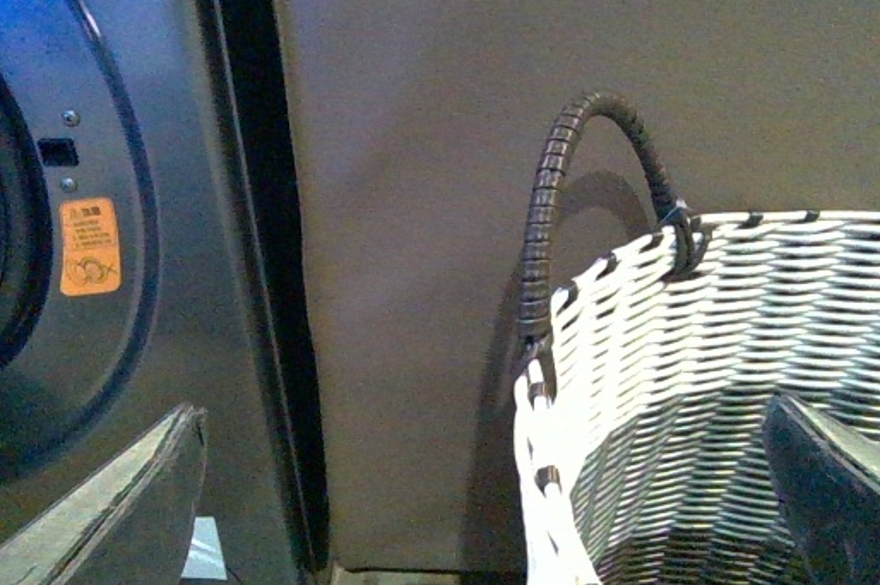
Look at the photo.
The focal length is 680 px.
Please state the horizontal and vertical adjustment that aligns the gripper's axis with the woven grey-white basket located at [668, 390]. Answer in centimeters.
14.2 centimeters to the right, 19.5 centimeters down

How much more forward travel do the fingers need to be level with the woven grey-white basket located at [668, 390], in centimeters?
Around 23.2 centimeters

